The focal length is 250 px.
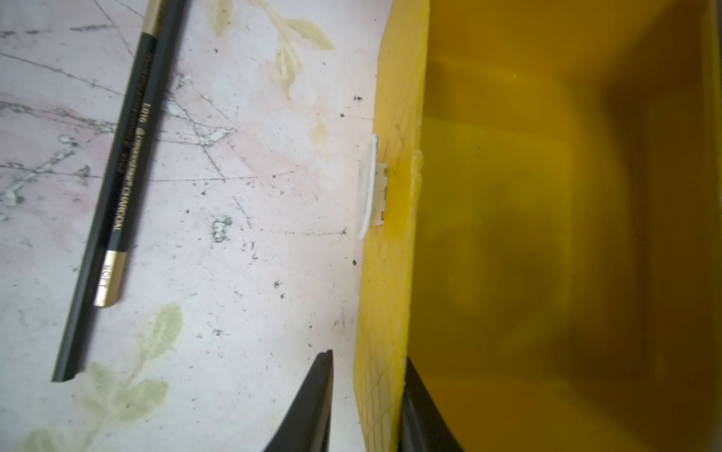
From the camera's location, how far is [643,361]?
0.152 meters

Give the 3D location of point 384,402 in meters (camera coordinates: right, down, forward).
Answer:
(0.008, 0.050, 0.075)

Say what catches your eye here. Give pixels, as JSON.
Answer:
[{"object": "pulled-out yellow drawer", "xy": [387, 293]}]

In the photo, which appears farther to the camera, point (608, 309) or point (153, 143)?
point (608, 309)

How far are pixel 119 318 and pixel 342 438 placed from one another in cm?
12.2

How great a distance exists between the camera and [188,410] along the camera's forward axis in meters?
0.121

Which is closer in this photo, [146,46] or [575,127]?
[146,46]

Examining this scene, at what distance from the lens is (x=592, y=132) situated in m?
0.161

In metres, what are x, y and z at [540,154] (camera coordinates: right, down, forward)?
(0.115, -0.039, 0.158)

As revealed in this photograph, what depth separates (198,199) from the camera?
0.420ft

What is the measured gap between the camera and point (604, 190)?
0.159 meters

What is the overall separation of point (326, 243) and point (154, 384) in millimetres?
101

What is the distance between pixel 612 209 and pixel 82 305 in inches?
11.42

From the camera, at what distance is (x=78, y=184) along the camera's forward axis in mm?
119

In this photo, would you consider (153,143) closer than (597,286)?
Yes

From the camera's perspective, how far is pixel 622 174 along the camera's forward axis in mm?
160

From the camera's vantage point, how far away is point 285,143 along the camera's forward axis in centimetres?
13.8

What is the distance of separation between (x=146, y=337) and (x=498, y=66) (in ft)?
0.765
